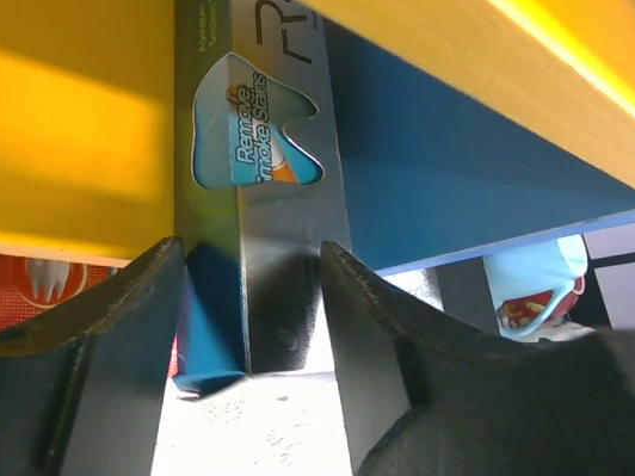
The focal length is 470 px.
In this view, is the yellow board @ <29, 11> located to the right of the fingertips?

no

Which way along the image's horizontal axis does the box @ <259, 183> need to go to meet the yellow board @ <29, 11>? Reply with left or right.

left

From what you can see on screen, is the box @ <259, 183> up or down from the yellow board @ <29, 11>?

down

